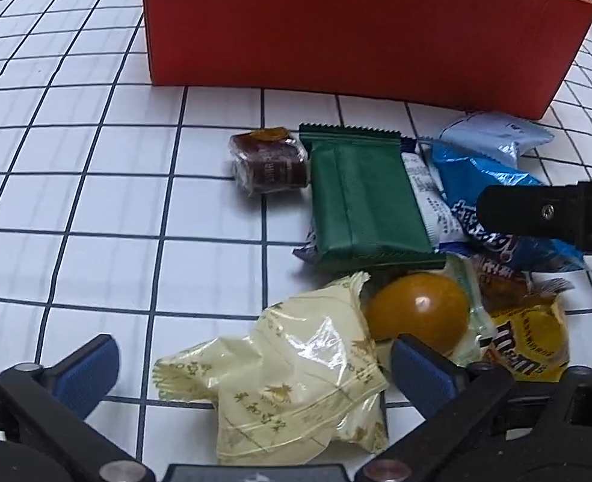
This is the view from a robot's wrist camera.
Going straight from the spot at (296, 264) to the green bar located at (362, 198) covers 0.042 metres.
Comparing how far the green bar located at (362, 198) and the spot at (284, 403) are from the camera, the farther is the green bar located at (362, 198).
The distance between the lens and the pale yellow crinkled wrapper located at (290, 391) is 0.129 metres.
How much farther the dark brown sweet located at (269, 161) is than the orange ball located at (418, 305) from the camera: 0.037 metres.
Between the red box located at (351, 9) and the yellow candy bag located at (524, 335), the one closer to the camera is the yellow candy bag.
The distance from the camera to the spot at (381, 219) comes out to 0.183 metres.
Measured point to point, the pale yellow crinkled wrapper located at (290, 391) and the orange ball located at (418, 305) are 0.062 metres apart.
